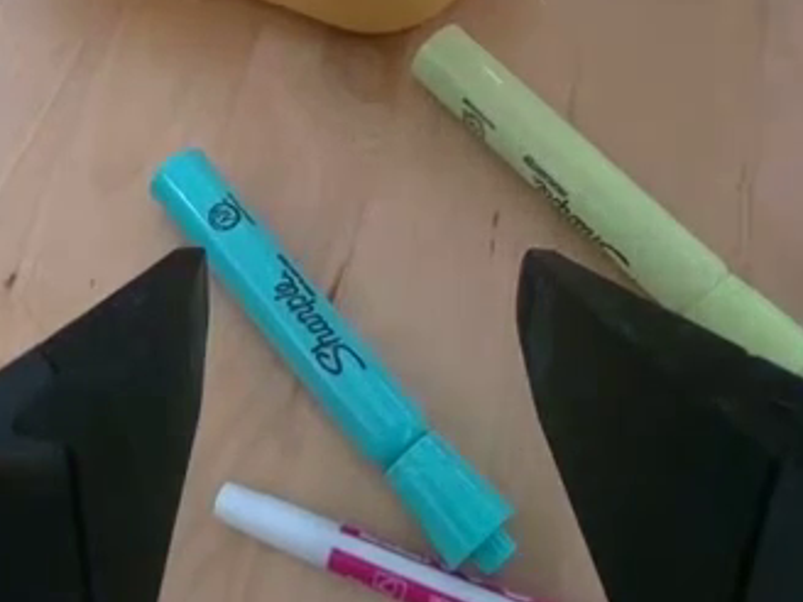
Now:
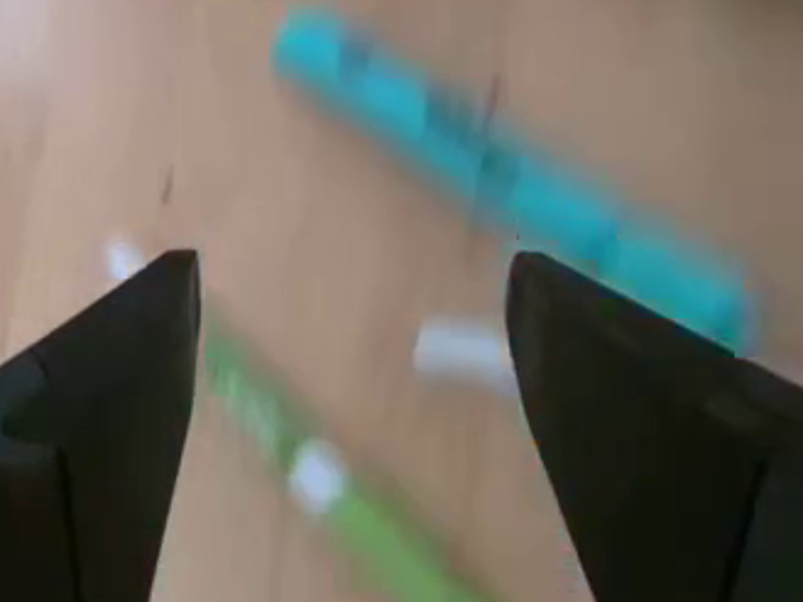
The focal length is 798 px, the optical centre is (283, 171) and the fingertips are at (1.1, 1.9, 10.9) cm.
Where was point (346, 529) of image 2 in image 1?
out of view
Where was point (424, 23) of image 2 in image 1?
[295, 194]
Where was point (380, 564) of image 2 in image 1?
out of view
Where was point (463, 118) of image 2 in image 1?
[309, 296]
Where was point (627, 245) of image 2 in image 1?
[426, 454]
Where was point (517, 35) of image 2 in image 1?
[371, 232]
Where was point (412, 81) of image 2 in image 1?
[272, 247]
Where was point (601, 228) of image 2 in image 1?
[407, 434]
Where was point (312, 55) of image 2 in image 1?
[188, 194]
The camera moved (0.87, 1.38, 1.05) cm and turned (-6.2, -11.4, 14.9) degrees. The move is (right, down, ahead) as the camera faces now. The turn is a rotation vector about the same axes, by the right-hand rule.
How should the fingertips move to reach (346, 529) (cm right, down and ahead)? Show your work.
Match in image 1: out of view, so can't triangulate
Depth ≈ 17.7 cm
Right of the camera = (x − centre x) × depth ÷ focal length = (346 − 283) × 17.7 ÷ 798 = 1.4 cm
Down from the camera = (y − centre y) × depth ÷ focal length = (529 − 171) × 17.7 ÷ 798 = 7.9 cm
From the fingertips = (right, down, depth) − fingertips = (1.4, 7.9, 17.7) − (1.1, 1.9, 10.9) = (0.3, 6.0, 6.8) cm
Is that point where the fingertips would close? no
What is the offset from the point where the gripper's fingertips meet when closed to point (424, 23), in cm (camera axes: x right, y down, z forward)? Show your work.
Match in image 1: (295, 194)
Lens distortion: small
Without the rotation = (295, 194) rotated by (6.2, 11.4, -14.9) degrees = (449, 83)
Shift in y = 83 − 23 = 60 px
Pixels from centre = 83 − 171 = -88 px
Depth = (focal length × move down − pixels from centre × move ahead) ÷ shift = (798 × 1.38 − (-88) × 1.05) ÷ 60 = (1101.24 − (-92.4)) ÷ 60 = 1193.64 ÷ 60 = 19.9 cm
Right of the camera = (x − centre x) × depth ÷ focal length = (424 − 283) × 19.9 ÷ 798 = 3.5 cm
Down from the camera = (y − centre y) × depth ÷ focal length = (23 − 171) × 19.9 ÷ 798 = -3.7 cm
From the fingertips = (right, down, depth) − fingertips = (3.5, -3.7, 19.9) − (1.1, 1.9, 10.9) = (2.4, -5.6, 9.0) cm
Is that point where the fingertips would close? no
